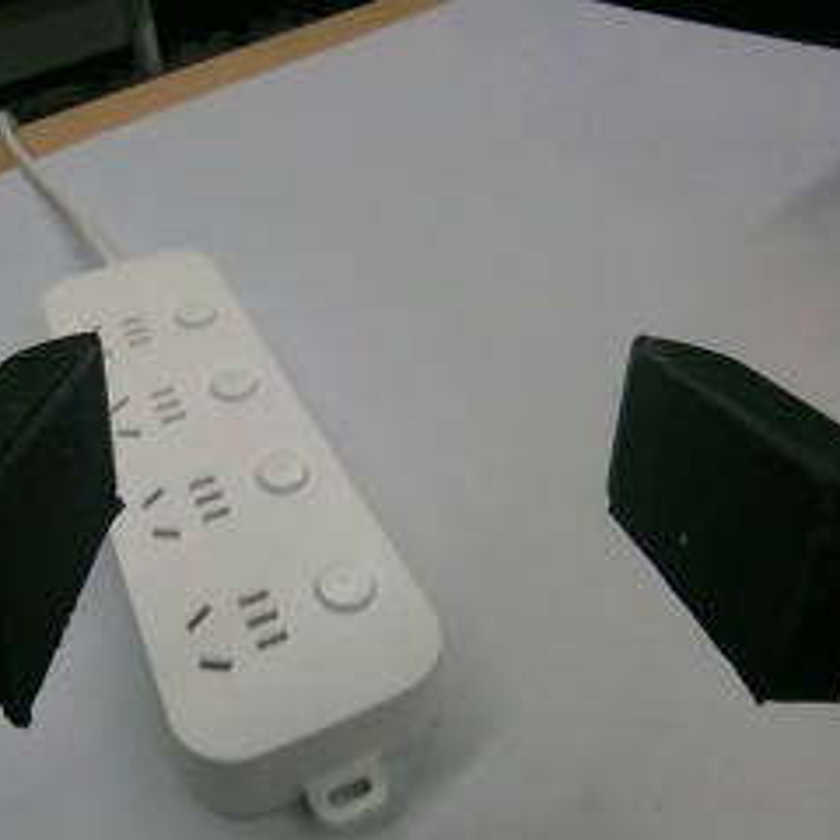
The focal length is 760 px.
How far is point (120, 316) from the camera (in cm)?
27.8
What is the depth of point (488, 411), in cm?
27.7
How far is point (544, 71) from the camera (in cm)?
51.0
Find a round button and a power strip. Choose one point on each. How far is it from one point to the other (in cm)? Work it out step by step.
Round button: at (344, 586), depth ≈ 19.2 cm
Power strip: at (288, 624), depth ≈ 18.6 cm
Offset in the image plane ≈ 1.6 cm
Depth offset = 19.2 - 18.6 = 0.6 cm
Straight-line distance = √(offset in the image plane² + depth offset²) = √(1.6² + 0.6²) = 1.7 cm
